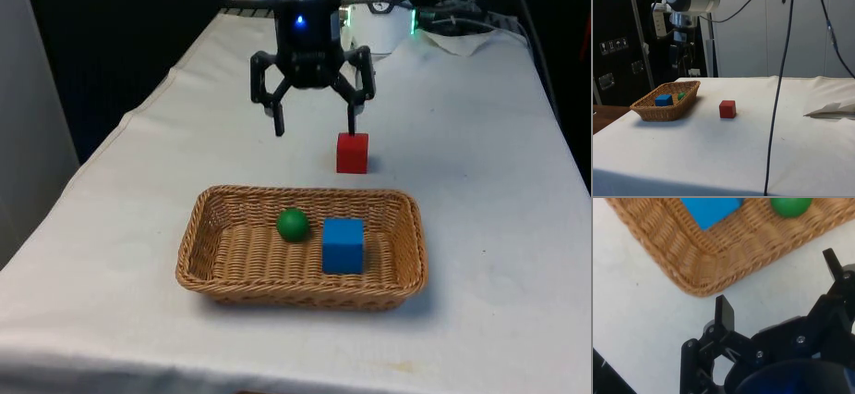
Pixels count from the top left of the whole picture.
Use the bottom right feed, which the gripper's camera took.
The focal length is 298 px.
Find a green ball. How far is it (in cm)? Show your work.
Pixel: (791, 205)
Edge pixels: (773, 207), (807, 207)
Apparent size = 807 - 773 = 34 px
Physical size ≈ 3.7 cm
Distance from the camera = focal length · physical size / apparent size = 298 · 3.7 / 34 = 32.4 cm
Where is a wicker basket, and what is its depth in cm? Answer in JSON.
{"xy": [704, 262], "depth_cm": 39.0}
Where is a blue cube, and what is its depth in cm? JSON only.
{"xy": [709, 209], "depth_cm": 30.8}
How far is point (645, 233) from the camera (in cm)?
34.3
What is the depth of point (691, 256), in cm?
38.3
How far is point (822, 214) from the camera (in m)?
0.312
